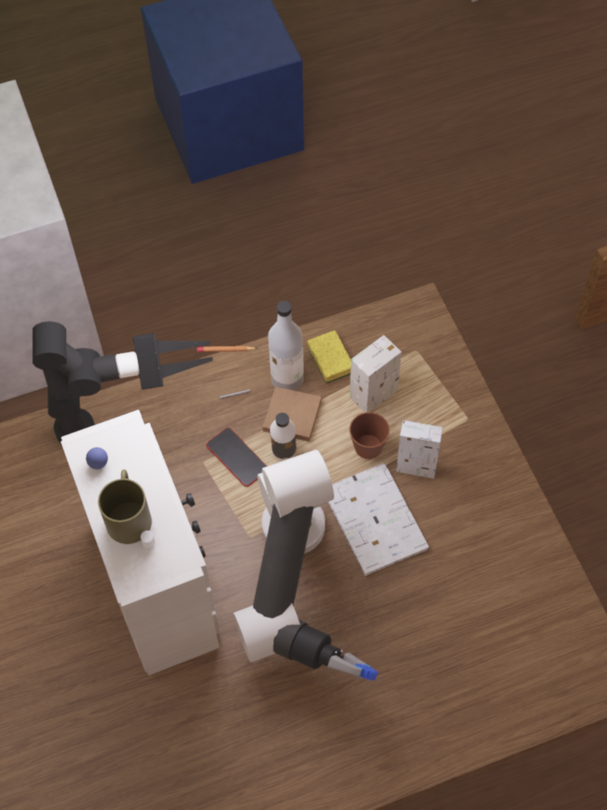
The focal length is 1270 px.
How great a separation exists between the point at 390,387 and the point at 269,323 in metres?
1.249

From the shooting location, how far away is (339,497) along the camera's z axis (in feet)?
9.251

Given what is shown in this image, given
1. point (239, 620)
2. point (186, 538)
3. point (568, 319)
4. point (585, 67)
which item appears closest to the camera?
point (186, 538)

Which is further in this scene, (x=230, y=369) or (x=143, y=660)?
(x=230, y=369)

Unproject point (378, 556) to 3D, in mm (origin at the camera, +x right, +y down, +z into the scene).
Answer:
(161, 326, 2749)

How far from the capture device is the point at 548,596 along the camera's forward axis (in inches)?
106.79

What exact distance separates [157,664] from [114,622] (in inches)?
6.12

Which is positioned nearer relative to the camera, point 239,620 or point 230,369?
point 239,620

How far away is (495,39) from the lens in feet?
15.473

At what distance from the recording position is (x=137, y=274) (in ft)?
13.824

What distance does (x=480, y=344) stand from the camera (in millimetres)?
4062

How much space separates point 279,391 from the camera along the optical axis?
115.87 inches

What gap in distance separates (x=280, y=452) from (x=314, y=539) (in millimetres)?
219

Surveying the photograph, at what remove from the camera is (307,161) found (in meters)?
4.441

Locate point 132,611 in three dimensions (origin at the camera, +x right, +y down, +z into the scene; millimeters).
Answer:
(-312, 376, 2326)

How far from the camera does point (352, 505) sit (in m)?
2.810

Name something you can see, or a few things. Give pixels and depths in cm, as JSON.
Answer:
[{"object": "ball", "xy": [96, 458], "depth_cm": 239.3}, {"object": "book", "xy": [376, 520], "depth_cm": 279.1}]

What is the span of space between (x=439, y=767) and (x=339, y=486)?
64.5cm
